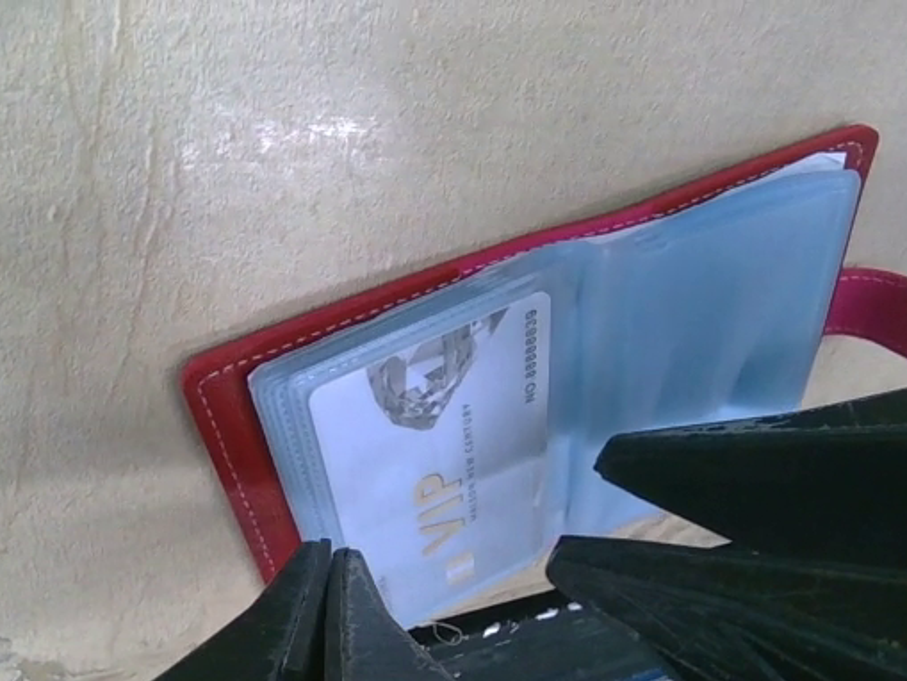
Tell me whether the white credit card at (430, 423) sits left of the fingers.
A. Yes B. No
B
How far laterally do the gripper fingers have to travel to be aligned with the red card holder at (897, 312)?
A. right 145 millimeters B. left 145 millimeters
A
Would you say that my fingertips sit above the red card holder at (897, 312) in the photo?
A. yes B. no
B
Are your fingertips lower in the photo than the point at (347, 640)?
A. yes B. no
B
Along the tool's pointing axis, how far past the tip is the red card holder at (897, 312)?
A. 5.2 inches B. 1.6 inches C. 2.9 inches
C
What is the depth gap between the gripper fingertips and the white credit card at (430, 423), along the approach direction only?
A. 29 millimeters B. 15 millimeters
A
